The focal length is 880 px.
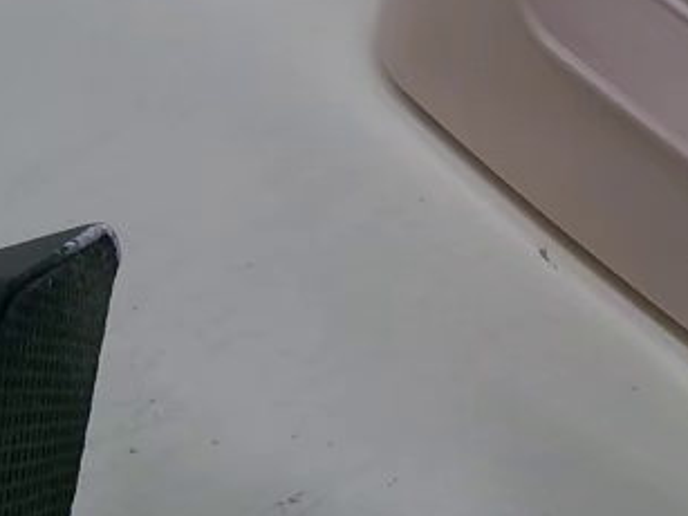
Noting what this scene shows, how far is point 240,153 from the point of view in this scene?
20.0 centimetres

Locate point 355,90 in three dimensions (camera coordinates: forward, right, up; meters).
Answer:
(0.215, 0.003, 0.041)

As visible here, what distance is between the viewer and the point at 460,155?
8.37 inches

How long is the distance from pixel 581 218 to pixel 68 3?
0.132 m

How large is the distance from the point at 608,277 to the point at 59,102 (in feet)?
0.434

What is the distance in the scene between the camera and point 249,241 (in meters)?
0.191

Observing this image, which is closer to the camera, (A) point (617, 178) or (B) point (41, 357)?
(B) point (41, 357)

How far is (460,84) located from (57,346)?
135mm

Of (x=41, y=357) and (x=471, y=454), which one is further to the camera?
(x=471, y=454)

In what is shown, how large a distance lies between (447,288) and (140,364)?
68 millimetres

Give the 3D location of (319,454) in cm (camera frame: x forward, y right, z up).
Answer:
(17.5, -0.5, -3.7)

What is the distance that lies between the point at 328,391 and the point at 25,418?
0.108 meters

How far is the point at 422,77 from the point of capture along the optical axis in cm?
20.6

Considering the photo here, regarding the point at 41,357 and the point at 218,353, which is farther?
the point at 218,353

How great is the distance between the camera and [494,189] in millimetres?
210

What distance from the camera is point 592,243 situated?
20.5 centimetres

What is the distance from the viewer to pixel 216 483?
6.61 inches

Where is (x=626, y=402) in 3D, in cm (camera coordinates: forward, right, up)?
(19.3, 6.1, -3.1)

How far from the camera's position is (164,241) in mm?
187

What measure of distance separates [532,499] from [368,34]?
117 millimetres

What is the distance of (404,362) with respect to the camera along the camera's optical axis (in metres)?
0.187
